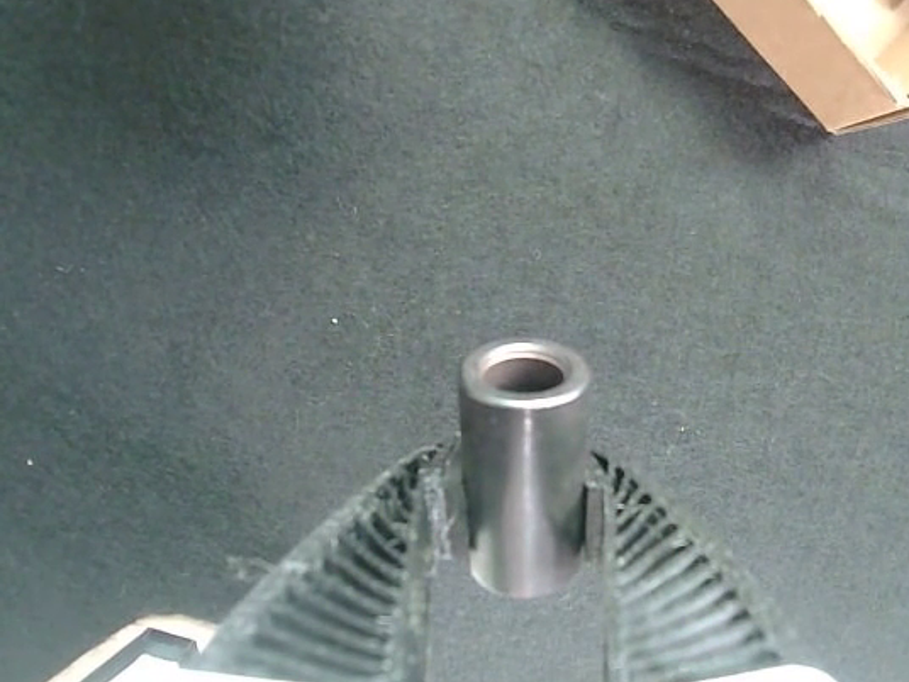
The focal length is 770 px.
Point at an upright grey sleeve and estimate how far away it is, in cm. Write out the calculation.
Position in the image: (523, 460)
Edge pixels: (525, 341), (525, 598)
Size in pixels = 598 - 341 = 257 px
Physical size ≈ 4.1 cm
Distance = focal length * physical size / size in pixels = 770 * 4.1 / 257 = 12.3 cm
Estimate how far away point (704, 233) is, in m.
0.242
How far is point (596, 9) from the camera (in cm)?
23.0
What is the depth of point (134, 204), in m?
0.207
